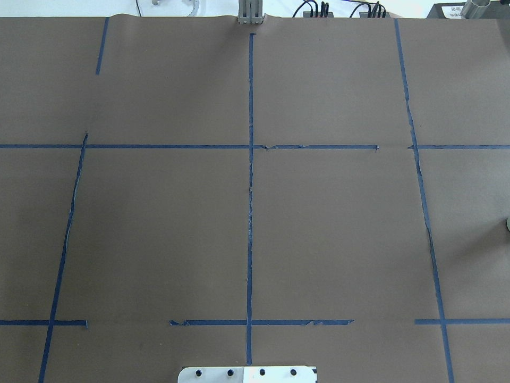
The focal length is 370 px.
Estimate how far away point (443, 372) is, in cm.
72.6
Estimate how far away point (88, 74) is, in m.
0.967
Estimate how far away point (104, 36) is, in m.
1.007
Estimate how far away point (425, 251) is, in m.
0.812
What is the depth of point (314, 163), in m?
0.882
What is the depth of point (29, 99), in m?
0.937
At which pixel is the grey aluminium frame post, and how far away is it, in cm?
(249, 11), 99.4 cm
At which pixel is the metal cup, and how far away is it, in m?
(473, 9), 1.076 m
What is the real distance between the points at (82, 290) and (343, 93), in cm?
76.4
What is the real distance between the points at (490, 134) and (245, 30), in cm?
68.5
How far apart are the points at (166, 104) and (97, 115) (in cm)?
17.3
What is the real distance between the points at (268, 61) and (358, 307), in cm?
64.8
